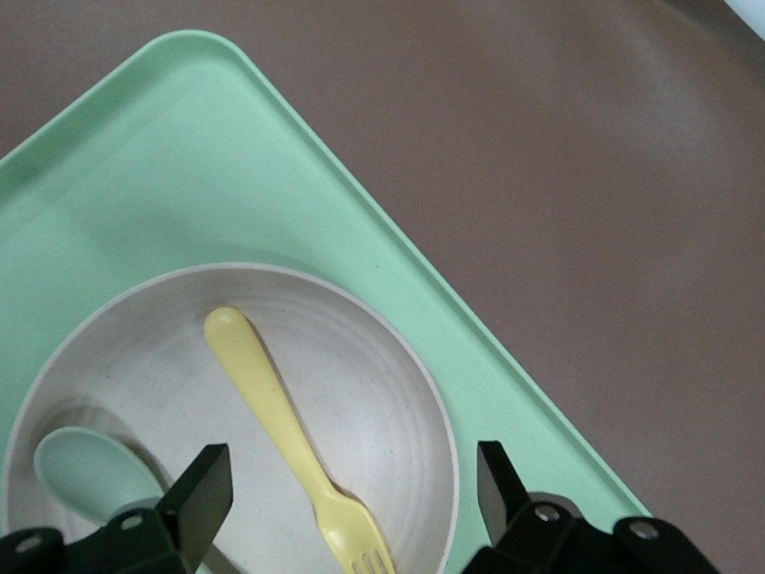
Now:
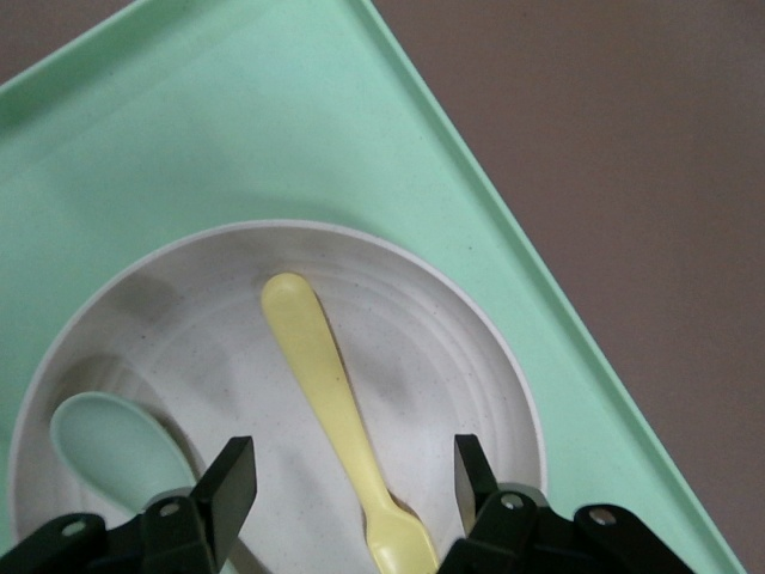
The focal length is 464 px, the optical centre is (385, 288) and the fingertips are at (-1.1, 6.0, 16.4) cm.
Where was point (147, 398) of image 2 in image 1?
[118, 429]
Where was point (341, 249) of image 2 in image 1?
[263, 282]
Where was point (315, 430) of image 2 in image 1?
[262, 437]
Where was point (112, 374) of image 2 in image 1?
[85, 412]
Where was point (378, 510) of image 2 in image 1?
[324, 499]
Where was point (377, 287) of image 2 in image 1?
[300, 310]
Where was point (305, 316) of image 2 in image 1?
[242, 341]
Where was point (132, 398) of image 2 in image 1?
[104, 430]
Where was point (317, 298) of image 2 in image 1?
[251, 325]
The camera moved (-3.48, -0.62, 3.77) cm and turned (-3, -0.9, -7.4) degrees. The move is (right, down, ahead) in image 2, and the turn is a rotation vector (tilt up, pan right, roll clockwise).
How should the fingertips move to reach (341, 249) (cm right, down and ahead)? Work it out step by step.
Same point in image 1: (263, 282)
Lens distortion: small
Without the rotation = (263, 282) rotated by (3, 0.9, 7.4) degrees = (274, 243)
Shift in x = 274 - 341 = -67 px
Pixels from centre = 274 - 385 = -111 px
Depth = (focal length × move right - pixels from centre × move ahead) / shift = (464 × (-3.48) - (-111) × 3.77) / (-67) = (-1614.72 - (-418.47)) / (-67) = -1196.25 / (-67) = 17.9 cm
Right of the camera = (x - centre x) × depth / focal length = (341 - 385) × 17.9 / 464 = -1.7 cm
Down from the camera = (y - centre y) × depth / focal length = (249 - 288) × 17.9 / 464 = -1.5 cm
Offset = (right, down, depth) - fingertips = (-1.7, -1.5, 17.9) - (-1.1, 6.0, 16.4) = (-0.6, -7.5, 1.5) cm
Between the fingers? no
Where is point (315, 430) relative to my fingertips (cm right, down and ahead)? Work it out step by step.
Same point in image 1: (262, 437)
Lens distortion: small
Without the rotation = (262, 437) rotated by (3, 0.9, 7.4) degrees = (255, 394)
Shift in x = 255 - 315 = -60 px
Pixels from centre = 255 - 385 = -130 px
Depth = (focal length × move right - pixels from centre × move ahead) / shift = (464 × (-3.48) - (-130) × 3.77) / (-60) = (-1614.72 - (-490.1)) / (-60) = -1124.62 / (-60) = 18.7 cm
Right of the camera = (x - centre x) × depth / focal length = (315 - 385) × 18.7 / 464 = -2.8 cm
Down from the camera = (y - centre y) × depth / focal length = (430 - 288) × 18.7 / 464 = 5.7 cm
Offset = (right, down, depth) - fingertips = (-2.8, 5.7, 18.7) - (-1.1, 6.0, 16.4) = (-1.7, -0.3, 2.3) cm
Between the fingers? no
